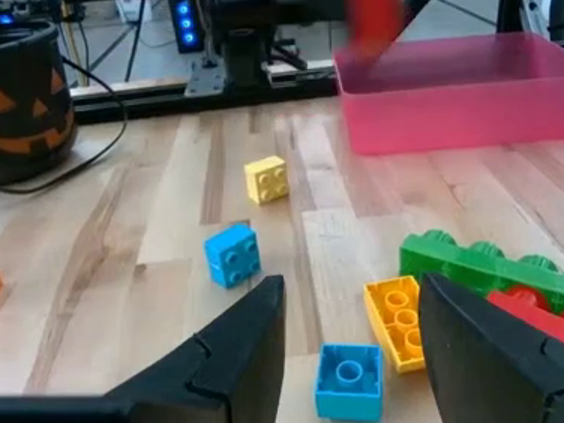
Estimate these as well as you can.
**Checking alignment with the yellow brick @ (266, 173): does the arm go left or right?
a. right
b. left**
b

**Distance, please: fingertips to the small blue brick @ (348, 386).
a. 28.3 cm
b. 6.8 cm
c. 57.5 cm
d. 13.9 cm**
d

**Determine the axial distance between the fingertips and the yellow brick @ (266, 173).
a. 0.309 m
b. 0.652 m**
a

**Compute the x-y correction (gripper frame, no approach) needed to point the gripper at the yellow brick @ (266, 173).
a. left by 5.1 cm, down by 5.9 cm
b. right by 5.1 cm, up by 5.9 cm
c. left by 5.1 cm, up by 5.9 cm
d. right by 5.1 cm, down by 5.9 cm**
a

